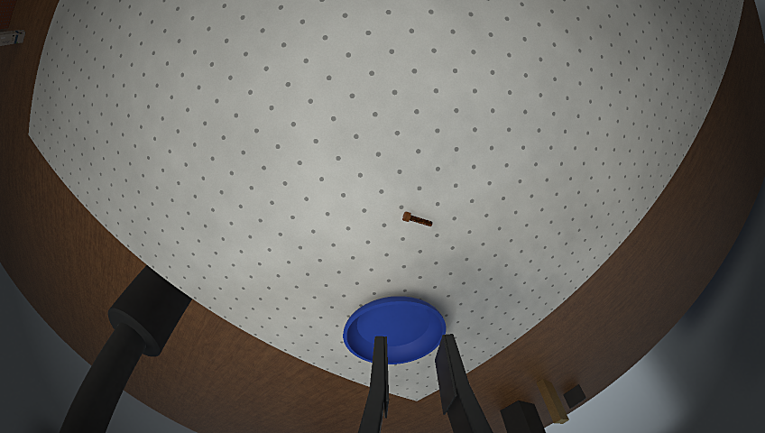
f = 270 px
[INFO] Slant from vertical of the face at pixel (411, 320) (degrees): 90
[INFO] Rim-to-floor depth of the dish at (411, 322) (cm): 1.4
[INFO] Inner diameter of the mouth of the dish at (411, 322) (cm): 8.3
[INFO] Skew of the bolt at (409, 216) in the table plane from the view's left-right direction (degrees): 20
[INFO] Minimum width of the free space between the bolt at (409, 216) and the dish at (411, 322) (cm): 6.0
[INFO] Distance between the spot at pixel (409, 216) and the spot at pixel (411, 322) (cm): 10.7
